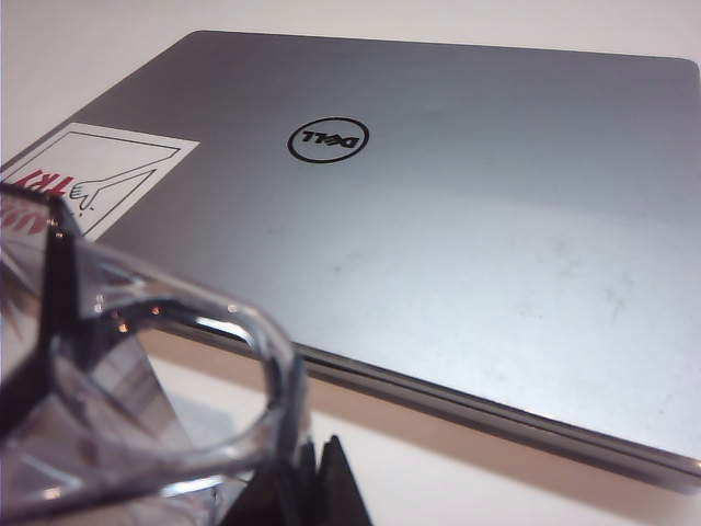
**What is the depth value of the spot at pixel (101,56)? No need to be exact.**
41 cm.

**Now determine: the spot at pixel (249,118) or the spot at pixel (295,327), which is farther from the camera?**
The spot at pixel (249,118).

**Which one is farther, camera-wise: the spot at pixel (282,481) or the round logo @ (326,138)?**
The round logo @ (326,138).

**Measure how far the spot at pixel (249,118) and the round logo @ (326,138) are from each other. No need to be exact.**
5 cm.

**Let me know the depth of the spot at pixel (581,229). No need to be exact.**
18 cm.

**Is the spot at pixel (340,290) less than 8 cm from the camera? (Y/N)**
N.

